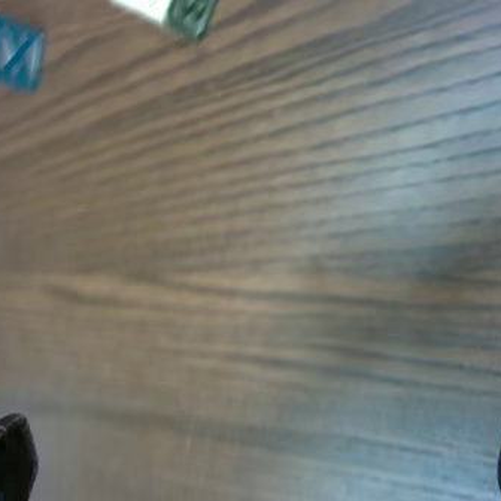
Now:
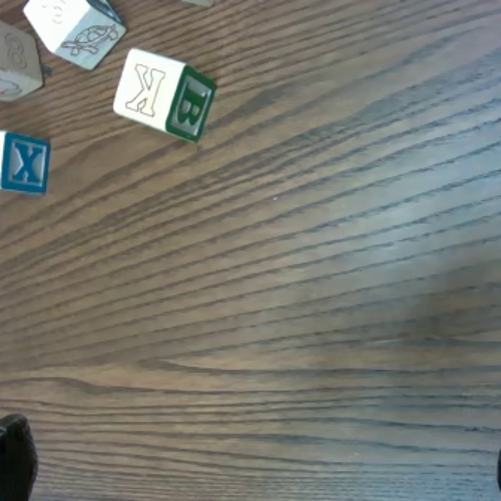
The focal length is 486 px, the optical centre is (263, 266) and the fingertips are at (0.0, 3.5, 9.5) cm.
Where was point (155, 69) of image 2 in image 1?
out of view
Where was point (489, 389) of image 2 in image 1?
[481, 329]
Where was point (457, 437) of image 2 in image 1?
[441, 373]
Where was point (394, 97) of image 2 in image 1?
[418, 5]
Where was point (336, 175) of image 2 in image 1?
[346, 89]
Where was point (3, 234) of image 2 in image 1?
out of view
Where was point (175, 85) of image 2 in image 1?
out of view
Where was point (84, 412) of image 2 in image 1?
[70, 322]
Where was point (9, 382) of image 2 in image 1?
out of view
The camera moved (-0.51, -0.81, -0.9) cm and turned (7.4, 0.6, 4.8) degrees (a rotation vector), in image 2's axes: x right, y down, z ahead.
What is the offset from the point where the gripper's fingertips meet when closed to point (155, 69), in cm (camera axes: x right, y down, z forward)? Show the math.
Same point in image 1: out of view, so can't triangulate
Estimated depth ≈ 20.7 cm
Right of the camera = (x − centre x) × depth ÷ focal length = (155 − 263) × 20.7 ÷ 486 = -4.6 cm
Down from the camera = (y − centre y) × depth ÷ focal length = (69 − 266) × 20.7 ÷ 486 = -8.4 cm
From the fingertips = (right, down, depth) − fingertips = (-4.6, -8.4, 20.7) − (0.0, 3.5, 9.5) = (-4.6, -11.9, 11.2) cm
Between the fingers? no
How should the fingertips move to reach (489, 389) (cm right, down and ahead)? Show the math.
Same point in image 1: (481, 329)
Lens distortion: small, but the parallax is too slight for a reliable depth
Estimated depth ≈ 19.0 cm
Right of the camera = (x − centre x) × depth ÷ focal length = (489 − 263) × 19.0 ÷ 486 = 8.8 cm
Down from the camera = (y − centre y) × depth ÷ focal length = (389 − 266) × 19.0 ÷ 486 = 4.8 cm
From the fingertips = (right, down, depth) − fingertips = (8.8, 4.8, 19.0) − (0.0, 3.5, 9.5) = (8.8, 1.3, 9.5) cm
Between the fingers? no
